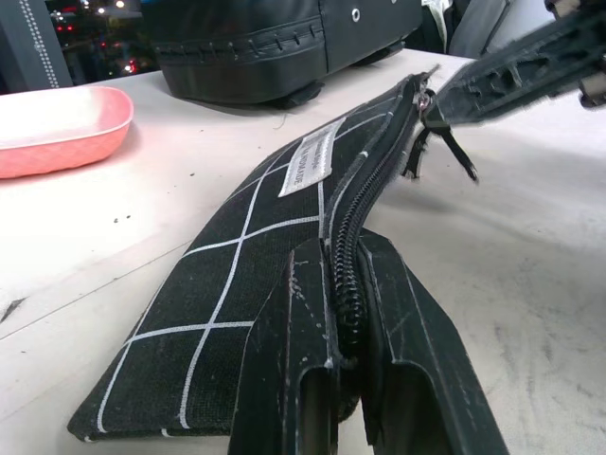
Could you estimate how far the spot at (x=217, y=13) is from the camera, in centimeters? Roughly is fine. 34
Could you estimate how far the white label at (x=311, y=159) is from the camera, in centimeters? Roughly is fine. 16
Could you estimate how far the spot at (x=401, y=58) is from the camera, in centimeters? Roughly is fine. 66
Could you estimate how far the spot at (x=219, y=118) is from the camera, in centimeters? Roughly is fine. 39
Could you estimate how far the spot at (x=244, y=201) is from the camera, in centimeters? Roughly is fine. 18
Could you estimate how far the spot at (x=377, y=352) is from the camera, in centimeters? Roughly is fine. 6
